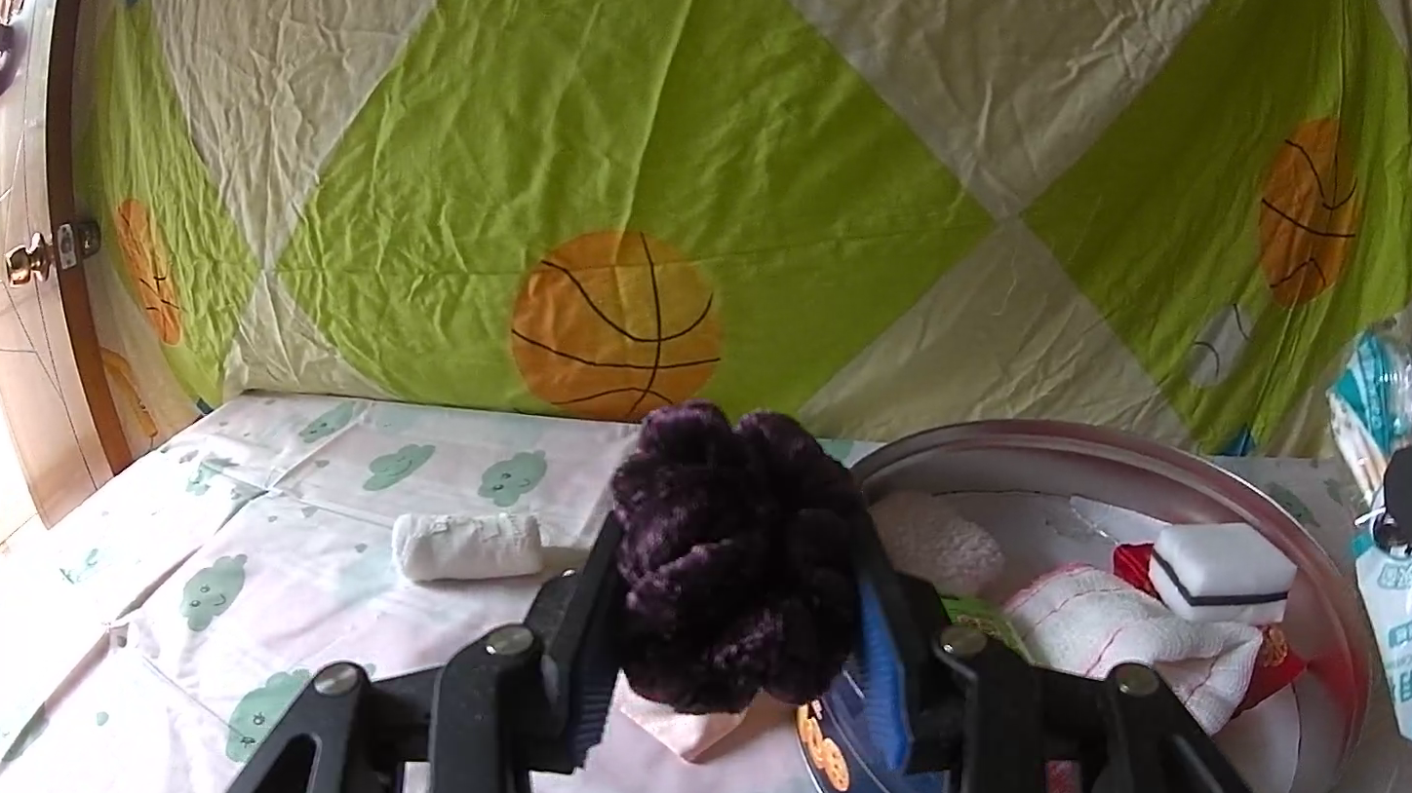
- Seen from the camera, which is farther off, the folded towel or the dark purple yarn ball?
- The folded towel.
- From the camera's point of view, which is nearer: the white sponge or the white roll?
- The white sponge.
- Would you mind estimating how wide the dark purple yarn ball is?
- Approximately 1.7 inches.
- For this image, determine the depth of the cloud-print sheet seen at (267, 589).
- Approximately 9.6 inches.
